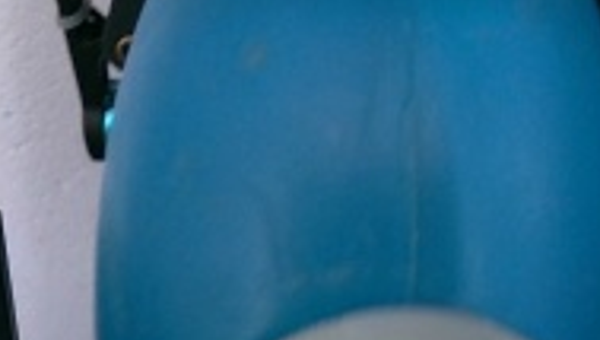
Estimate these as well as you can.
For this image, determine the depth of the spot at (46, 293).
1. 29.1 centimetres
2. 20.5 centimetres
1.

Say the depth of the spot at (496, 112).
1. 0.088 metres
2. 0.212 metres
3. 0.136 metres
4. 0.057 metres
1.

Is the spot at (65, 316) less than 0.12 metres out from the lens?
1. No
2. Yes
1.

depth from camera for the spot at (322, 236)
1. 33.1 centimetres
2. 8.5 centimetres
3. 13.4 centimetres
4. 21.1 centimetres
2.

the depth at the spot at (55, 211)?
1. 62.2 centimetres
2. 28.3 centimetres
2.

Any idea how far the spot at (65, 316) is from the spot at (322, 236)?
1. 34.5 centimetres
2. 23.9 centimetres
2.

